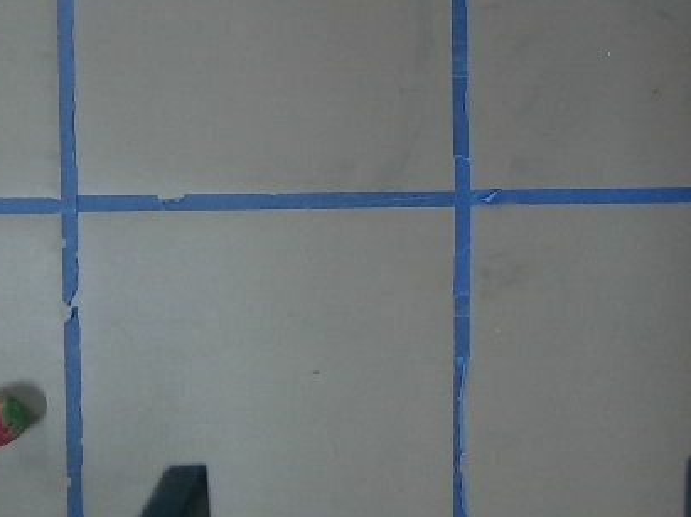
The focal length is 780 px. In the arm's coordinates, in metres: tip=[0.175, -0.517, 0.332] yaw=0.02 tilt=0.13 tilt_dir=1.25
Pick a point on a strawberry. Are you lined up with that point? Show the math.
Strawberry: at (0, 415)
Spot straight below the gripper: (385, 301)
Offset right in the picture: about -0.233 m
Offset up in the picture: about -0.059 m
Picture right, in the arm's axes = (cos(yaw), sin(yaw)) = (cos(0.02), sin(0.02)) = (1.000, 0.020)
Picture up, in the arm's axes = (-sin(yaw), cos(yaw)) = (-0.020, 1.000)
Move = offset right * picture right + offset up * picture up = -0.233 * (1.000, 0.020) + (-0.059) * (-0.020, 1.000) = (-0.232, -0.064) m
Goal = tip + move = (0.175, -0.517) + (-0.232, -0.064) = (-0.057, -0.581) m
Distance to move = sqrt((-0.232)^2 + (-0.064)^2) = 0.241 m
Lined up (within 0.02 m)? 0.241 >= 0.02, so no
